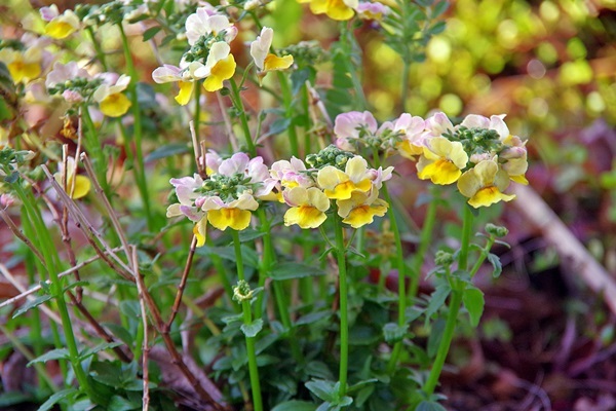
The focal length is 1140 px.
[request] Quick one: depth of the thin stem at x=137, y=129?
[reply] 0.480 metres
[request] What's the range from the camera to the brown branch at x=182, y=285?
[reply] 0.421 metres
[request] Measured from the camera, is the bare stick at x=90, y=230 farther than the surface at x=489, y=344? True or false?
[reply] False
